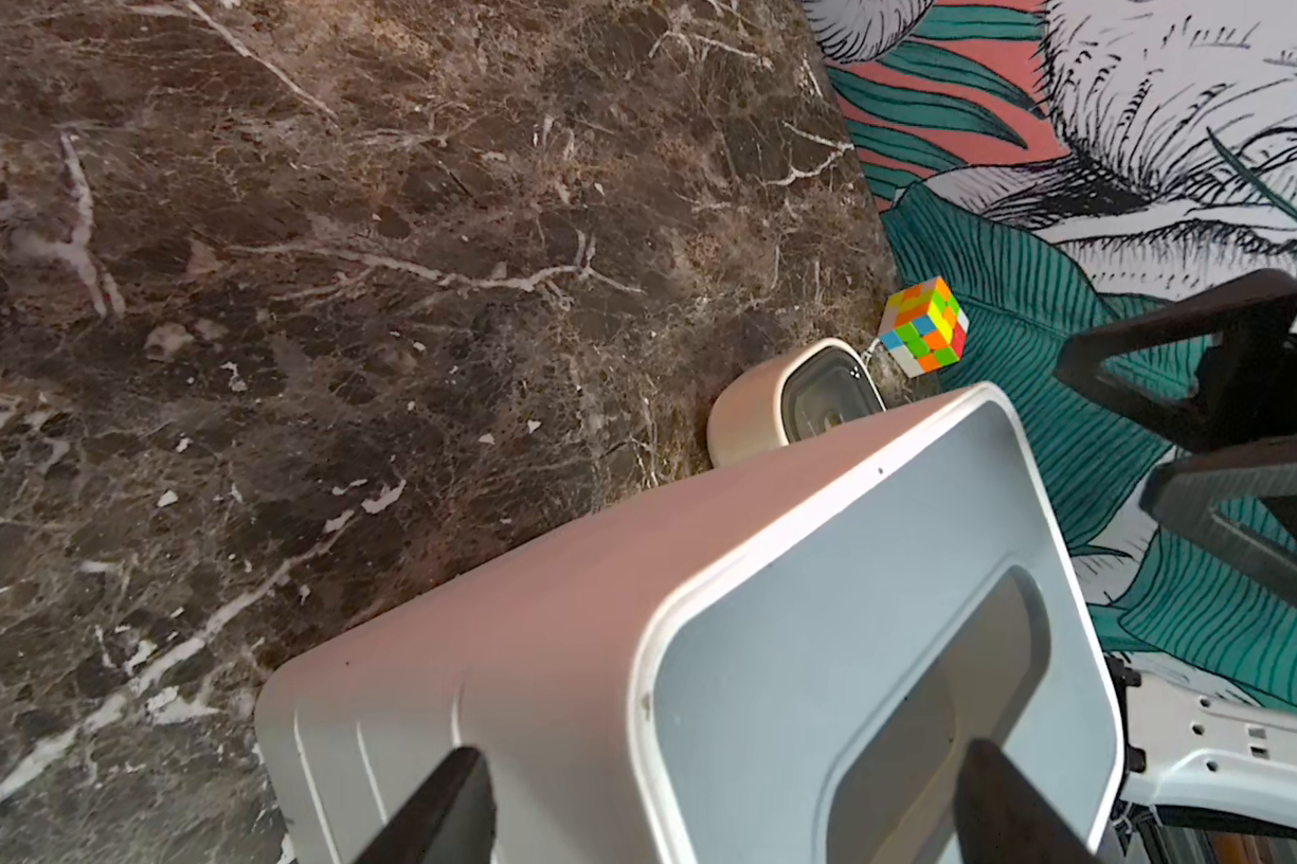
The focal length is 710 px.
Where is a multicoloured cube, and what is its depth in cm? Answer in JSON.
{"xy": [921, 326], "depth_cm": 63.7}
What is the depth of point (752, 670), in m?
0.12
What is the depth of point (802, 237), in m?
0.62
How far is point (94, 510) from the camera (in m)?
0.25
